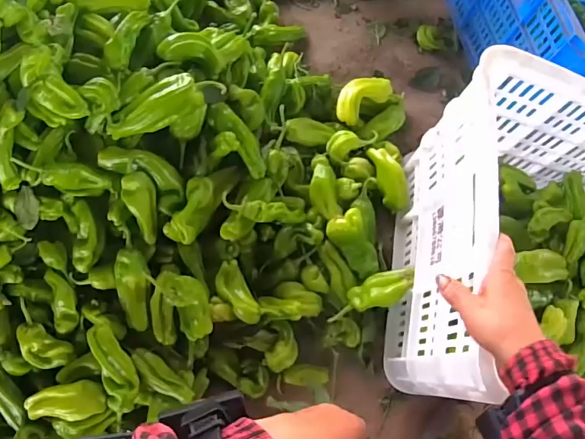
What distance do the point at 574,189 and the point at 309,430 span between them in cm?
62.7

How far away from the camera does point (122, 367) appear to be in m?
0.566

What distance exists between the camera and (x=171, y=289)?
0.596 m

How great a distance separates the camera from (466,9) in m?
0.844

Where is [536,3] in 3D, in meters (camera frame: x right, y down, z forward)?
(0.376, -0.368, 0.623)

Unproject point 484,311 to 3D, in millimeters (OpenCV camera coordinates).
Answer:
(156, 71, 352)

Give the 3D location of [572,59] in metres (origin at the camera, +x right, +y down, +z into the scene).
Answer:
(0.402, -0.257, 0.576)

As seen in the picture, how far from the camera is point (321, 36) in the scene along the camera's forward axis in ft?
2.832

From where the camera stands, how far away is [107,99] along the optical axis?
1.844ft

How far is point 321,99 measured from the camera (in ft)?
2.540

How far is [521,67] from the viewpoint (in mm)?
513

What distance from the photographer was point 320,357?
686mm

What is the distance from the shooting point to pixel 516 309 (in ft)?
1.142
